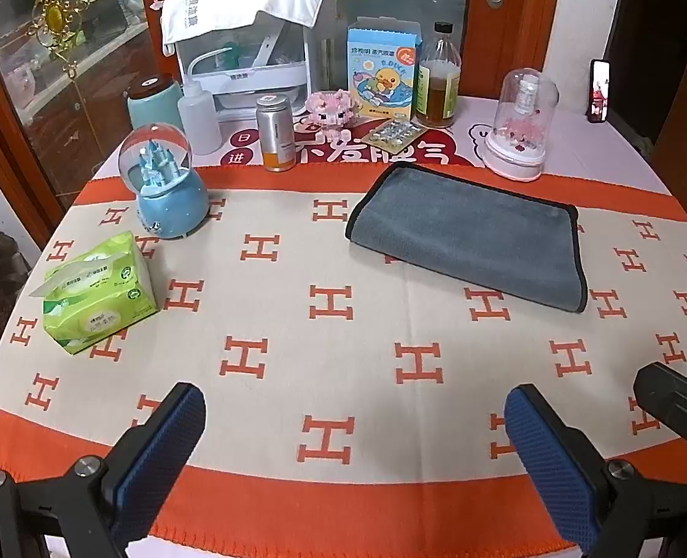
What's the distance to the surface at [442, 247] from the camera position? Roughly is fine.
0.43m
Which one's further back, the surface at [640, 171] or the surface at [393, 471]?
the surface at [640, 171]
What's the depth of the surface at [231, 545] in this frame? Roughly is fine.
0.25m
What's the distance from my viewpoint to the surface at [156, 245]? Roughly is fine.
0.47m
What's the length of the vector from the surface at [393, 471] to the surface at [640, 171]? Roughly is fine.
0.76m
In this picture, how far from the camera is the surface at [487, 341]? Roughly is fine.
0.37m
